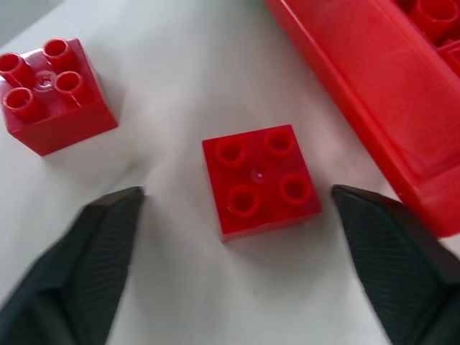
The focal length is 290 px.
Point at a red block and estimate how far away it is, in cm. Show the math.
Position in the image: (264, 193)
Endpoints: (213, 191), (307, 171)
Apparent size = √((307 − 213)² + (191 − 171)²) = 96 px
Physical size ≈ 3.1 cm
Distance = focal length × physical size ÷ apparent size = 290 × 3.1 ÷ 96 = 9.4 cm
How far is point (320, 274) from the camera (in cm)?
9.9
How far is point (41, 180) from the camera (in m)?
0.111
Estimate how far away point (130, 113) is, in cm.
12.1
